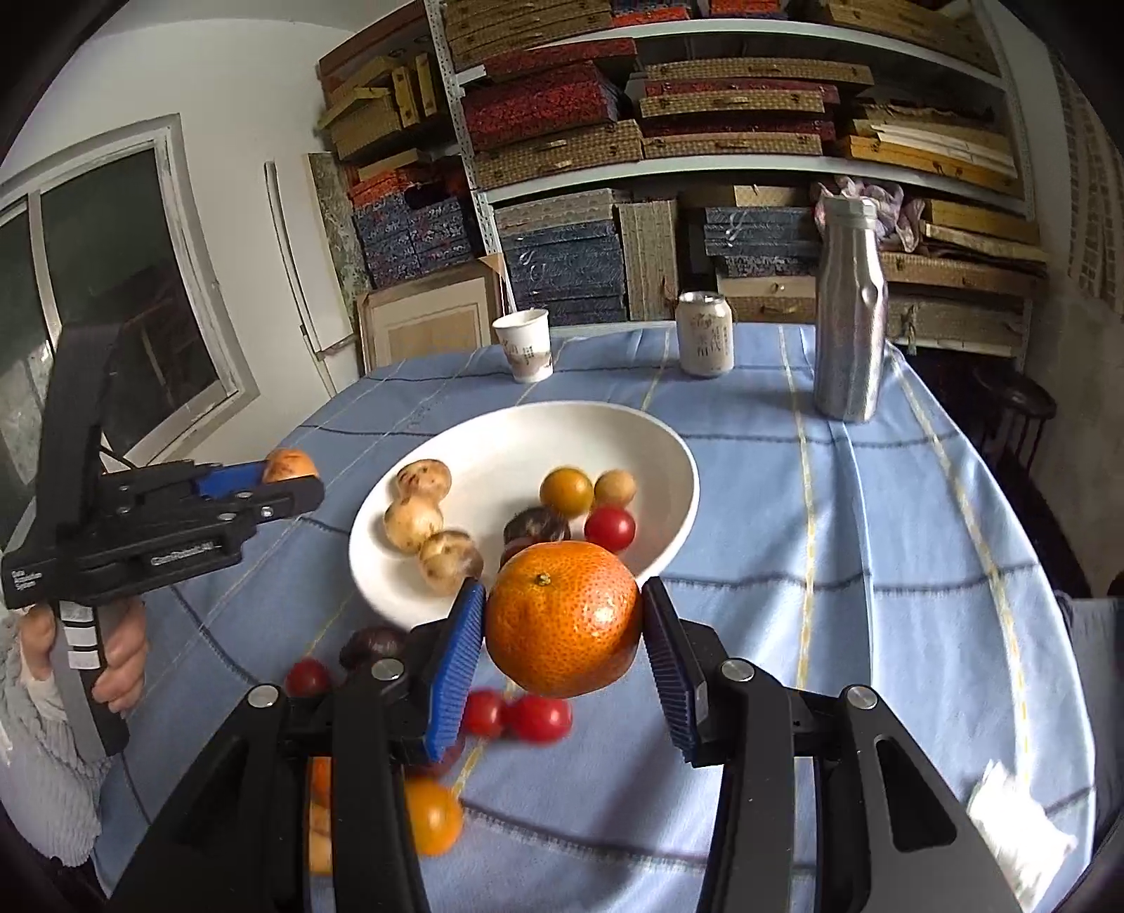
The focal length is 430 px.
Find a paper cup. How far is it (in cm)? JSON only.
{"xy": [525, 331], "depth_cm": 50.9}
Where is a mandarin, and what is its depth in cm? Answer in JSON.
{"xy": [563, 613], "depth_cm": 10.5}
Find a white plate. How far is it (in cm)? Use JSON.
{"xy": [501, 454], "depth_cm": 39.4}
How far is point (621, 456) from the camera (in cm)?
35.4
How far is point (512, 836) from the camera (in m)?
0.15
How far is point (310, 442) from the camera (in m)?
0.55
